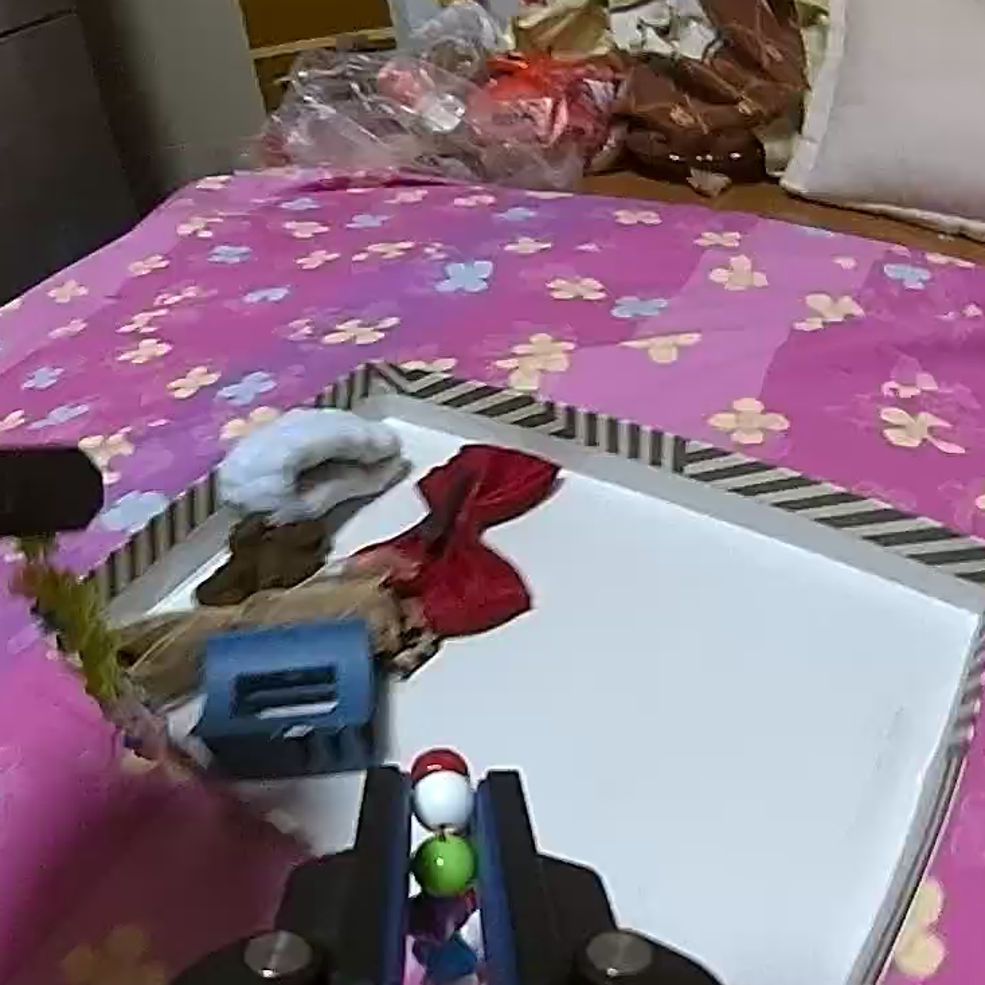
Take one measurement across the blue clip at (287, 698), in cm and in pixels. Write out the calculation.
True size ≈ 5.6 cm
Edges: (282, 625), (293, 779)
Size in pixels = √((293 - 282)² + (779 - 625)²) = 154 px
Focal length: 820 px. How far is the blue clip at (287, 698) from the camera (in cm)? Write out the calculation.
Distance from the camera = focal length · true size / size in pixels = 820 · 5.6 / 154 = 29.8 cm
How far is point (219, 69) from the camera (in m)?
1.388
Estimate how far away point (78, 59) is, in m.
1.178
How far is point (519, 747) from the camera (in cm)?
28.2
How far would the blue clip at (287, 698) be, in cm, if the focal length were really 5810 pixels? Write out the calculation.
Distance from the camera = focal length · true size / size in pixels = 5810 · 5.6 / 154 = 211.3 cm
